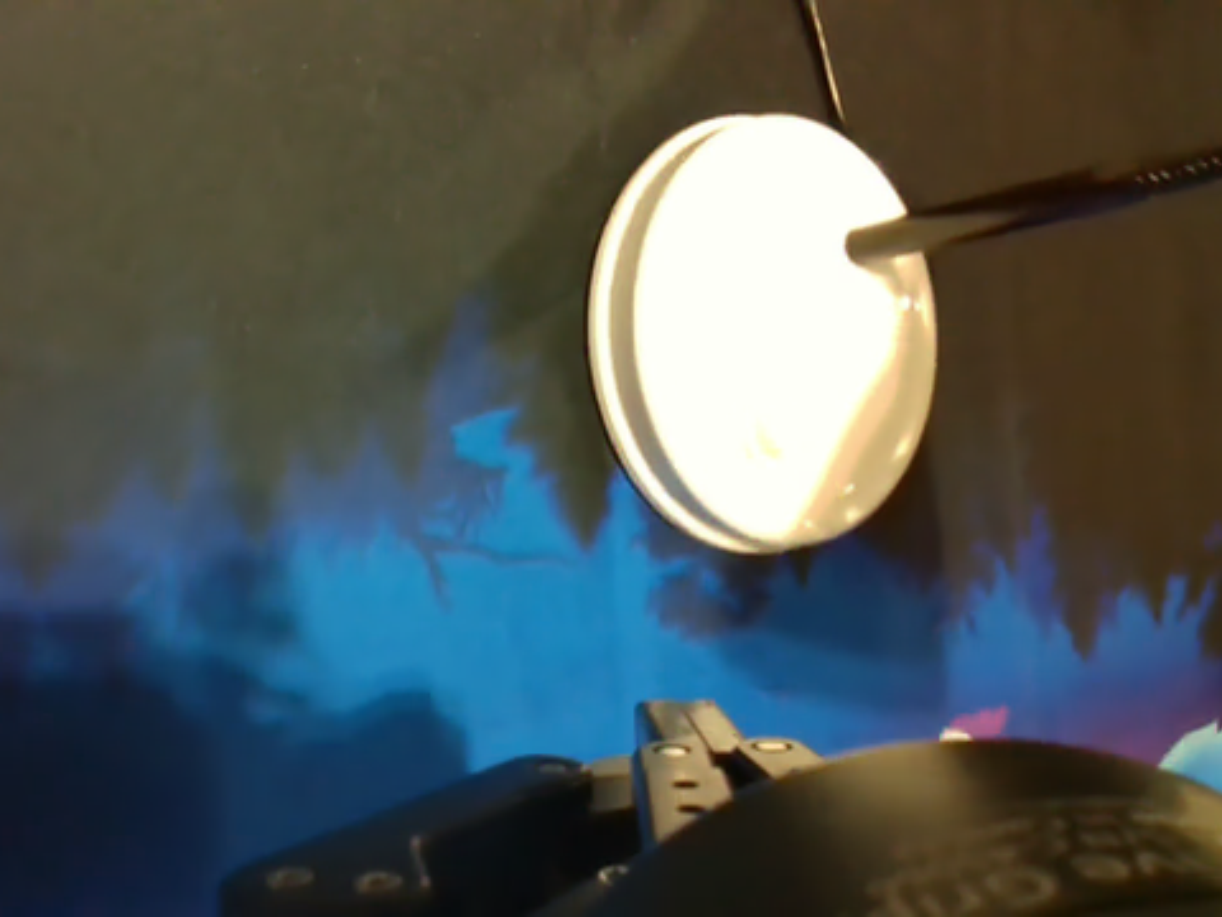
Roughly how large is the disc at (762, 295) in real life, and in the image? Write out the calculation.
Real size: about 14.1 cm
Opposite edges: (762, 115), (762, 551)
Size in the image = 551 - 115 = 436 px
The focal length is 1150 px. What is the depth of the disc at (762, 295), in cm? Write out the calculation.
Depth = focal length * real size / size in the image = 1150 * 14.1 / 436 = 37.2 cm
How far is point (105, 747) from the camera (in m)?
0.275
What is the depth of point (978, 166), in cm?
46.8
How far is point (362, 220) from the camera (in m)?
0.315
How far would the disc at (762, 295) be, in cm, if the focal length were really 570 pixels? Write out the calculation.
Depth = focal length * real size / size in the image = 570 * 14.1 / 436 = 18.4 cm
